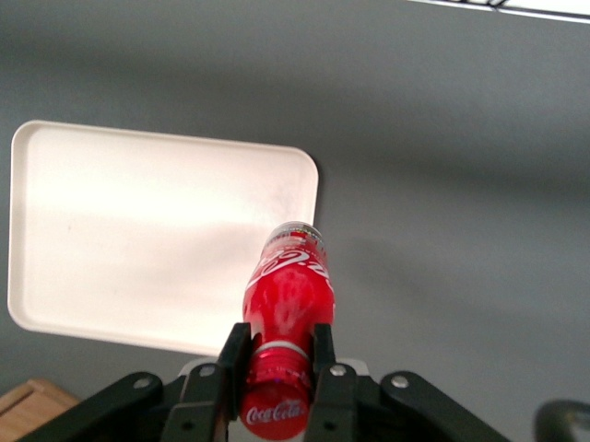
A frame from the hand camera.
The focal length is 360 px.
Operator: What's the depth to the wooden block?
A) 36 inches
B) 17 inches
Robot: B) 17 inches
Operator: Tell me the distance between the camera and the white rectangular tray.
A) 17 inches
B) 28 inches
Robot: A) 17 inches
